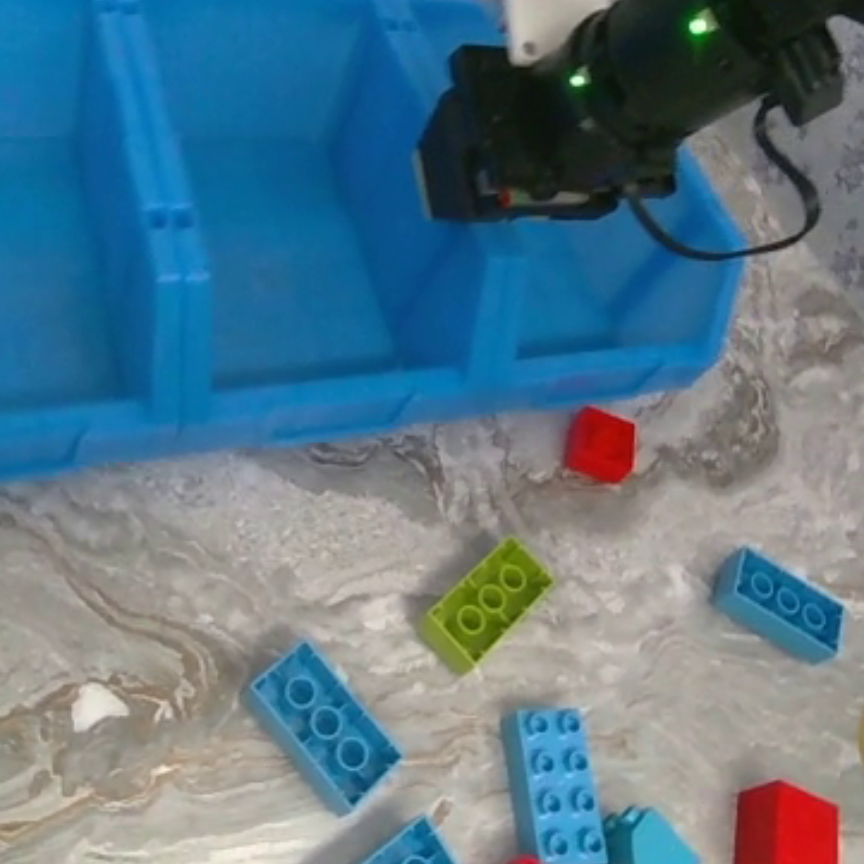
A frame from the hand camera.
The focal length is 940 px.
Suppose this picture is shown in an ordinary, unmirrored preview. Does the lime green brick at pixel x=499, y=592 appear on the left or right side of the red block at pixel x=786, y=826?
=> left
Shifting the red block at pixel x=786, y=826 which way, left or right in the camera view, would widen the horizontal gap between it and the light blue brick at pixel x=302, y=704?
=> right
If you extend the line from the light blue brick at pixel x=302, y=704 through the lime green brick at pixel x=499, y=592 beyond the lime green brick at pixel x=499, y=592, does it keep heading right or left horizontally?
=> right
